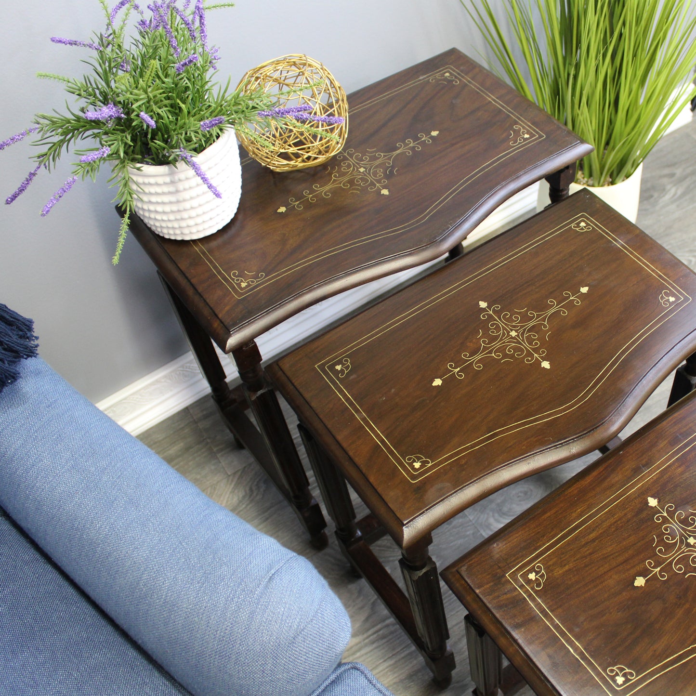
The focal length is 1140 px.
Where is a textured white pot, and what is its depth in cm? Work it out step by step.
Pixel: (189, 193)
Edges: (140, 217), (241, 165)
Size in the image = √((241 - 140)² + (217 - 165)²) = 114 px
Real size ≈ 12.2 cm
Distance from the camera = focal length × real size / size in the image = 1140 × 12.2 / 114 = 122.0 cm
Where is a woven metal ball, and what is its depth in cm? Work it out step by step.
Pixel: (301, 94)
Edges: (295, 55), (297, 167)
Size in the image = √((297 - 295)² + (167 - 55)²) = 112 px
Real size ≈ 13.1 cm
Distance from the camera = focal length × real size / size in the image = 1140 × 13.1 / 112 = 133.3 cm
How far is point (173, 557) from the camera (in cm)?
110.1
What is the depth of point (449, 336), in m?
1.254
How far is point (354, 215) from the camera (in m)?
1.309
